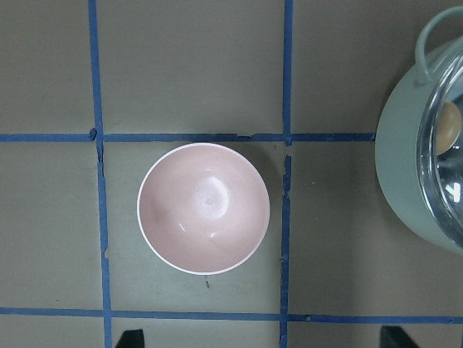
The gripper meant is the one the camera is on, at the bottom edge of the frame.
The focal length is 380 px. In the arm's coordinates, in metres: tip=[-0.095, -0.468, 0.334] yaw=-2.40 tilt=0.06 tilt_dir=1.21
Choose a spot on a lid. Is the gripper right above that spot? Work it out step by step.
Lid: at (455, 141)
Where the gripper would land: (254, 216)
Error right in the image: about 0.210 m
Error up in the image: about 0.086 m
Image right, in the arm's axes = (cos(yaw), sin(yaw)) = (cos(-2.40), sin(-2.40)) = (-0.737, -0.675)
Image up, in the arm's axes = (-sin(yaw), cos(yaw)) = (0.675, -0.737)
Move = error right * image right + error up * image up = 0.210 * (-0.737, -0.675) + 0.086 * (0.675, -0.737) = (-0.097, -0.205) m
New position = tip + move = (-0.095, -0.468) + (-0.097, -0.205) = (-0.192, -0.673) m
Distance to move = sqrt((-0.097)^2 + (-0.205)^2) = 0.227 m
Lined up (within 0.02 m)? 0.227 >= 0.02, so no
